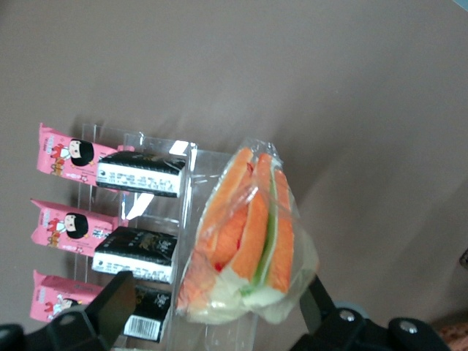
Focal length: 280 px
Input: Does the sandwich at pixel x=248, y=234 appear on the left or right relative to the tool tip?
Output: Right.
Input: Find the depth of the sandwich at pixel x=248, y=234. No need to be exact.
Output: 150 millimetres.
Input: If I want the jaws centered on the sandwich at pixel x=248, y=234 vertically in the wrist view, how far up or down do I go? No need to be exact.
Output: Up by 23 millimetres.
